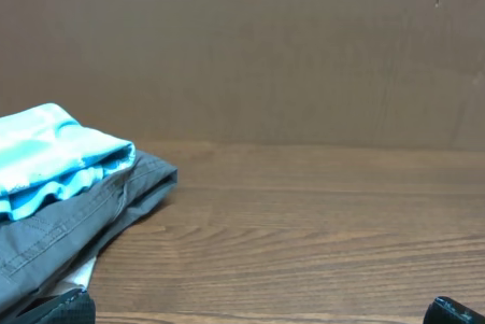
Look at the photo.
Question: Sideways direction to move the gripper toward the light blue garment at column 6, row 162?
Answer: Left.

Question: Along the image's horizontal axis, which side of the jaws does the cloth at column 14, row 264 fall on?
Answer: Left.

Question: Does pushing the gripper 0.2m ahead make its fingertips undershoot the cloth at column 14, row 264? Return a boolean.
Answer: False

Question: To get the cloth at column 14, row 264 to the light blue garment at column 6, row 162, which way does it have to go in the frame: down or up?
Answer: Up.

